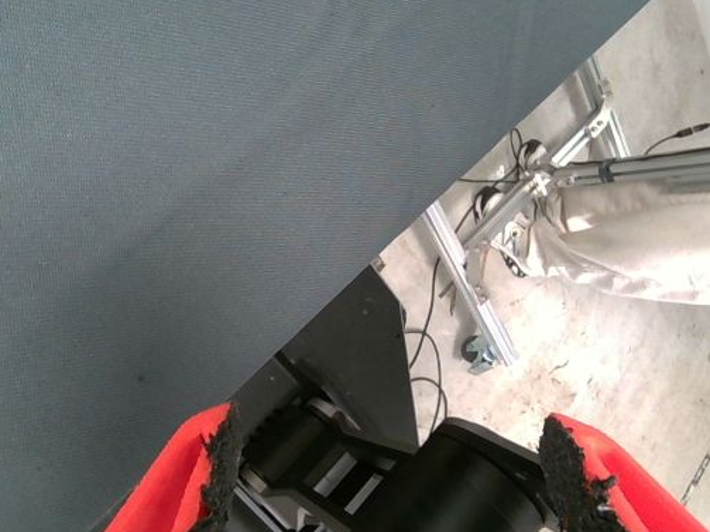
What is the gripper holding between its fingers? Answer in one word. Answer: Nothing
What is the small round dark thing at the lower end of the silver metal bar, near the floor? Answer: It is a caster wheel.
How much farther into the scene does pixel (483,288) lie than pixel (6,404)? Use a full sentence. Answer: How much farther pixel (483,288) is than pixel (6,404) from the camera: 49.6 in.
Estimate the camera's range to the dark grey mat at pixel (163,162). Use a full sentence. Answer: The depth at the dark grey mat at pixel (163,162) is 6.9 in.
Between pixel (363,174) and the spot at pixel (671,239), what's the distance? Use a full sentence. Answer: As the crow flies, pixel (363,174) to the spot at pixel (671,239) is 47.9 in.
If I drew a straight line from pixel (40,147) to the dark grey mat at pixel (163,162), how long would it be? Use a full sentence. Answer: Pixel (40,147) and the dark grey mat at pixel (163,162) are 1.4 in apart.
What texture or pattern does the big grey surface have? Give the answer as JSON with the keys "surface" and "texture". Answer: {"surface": "big grey surface", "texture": "fine ribbed weave"}
